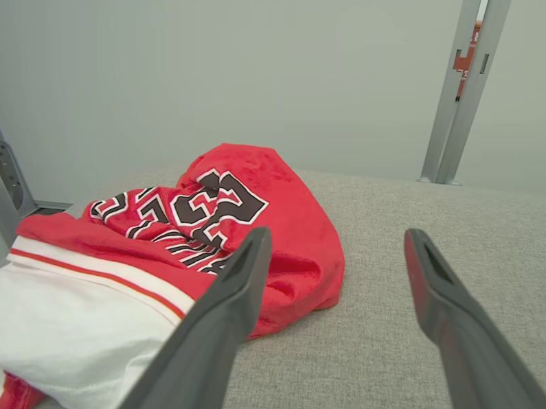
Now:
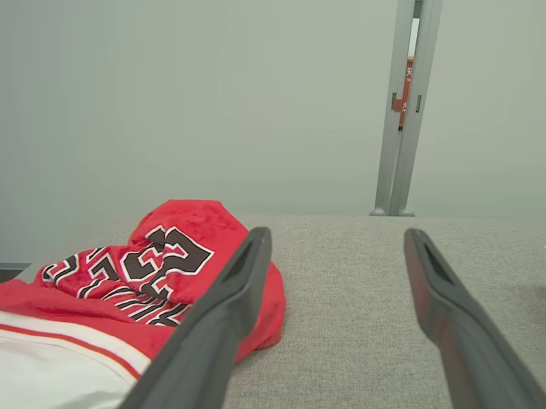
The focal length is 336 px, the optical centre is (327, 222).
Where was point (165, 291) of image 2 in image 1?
[219, 238]
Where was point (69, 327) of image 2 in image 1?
[118, 267]
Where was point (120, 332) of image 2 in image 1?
[171, 277]
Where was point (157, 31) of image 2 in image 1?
out of view
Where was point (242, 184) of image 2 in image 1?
[284, 140]
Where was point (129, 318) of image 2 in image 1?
[181, 263]
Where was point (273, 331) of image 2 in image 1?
[333, 293]
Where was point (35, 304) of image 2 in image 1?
[83, 239]
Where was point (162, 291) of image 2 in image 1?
[215, 238]
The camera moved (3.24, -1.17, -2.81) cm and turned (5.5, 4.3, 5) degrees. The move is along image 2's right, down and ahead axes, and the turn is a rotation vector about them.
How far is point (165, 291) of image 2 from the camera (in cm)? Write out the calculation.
Match in image 1: (219, 238)
Lens distortion: small
With the camera's turn undone = (219, 238) rotated by (-5.5, -4.3, -5) degrees = (192, 282)
Disparity in x = 192 − 165 = 27 px
Pixels from centre = 192 − 327 = -135 px
Depth = (focal length × move right − pixels from centre × move ahead) / disparity = (336 × 3.24 − (-135) × (-2.81)) / 27 = (1088.64 − 379.35) / 27 = 709.29 / 27 = 26.3 cm
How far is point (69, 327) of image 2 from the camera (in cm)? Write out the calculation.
Match in image 1: (118, 267)
Lens distortion: too large to triangulate
Estimated depth ≈ 23.0 cm
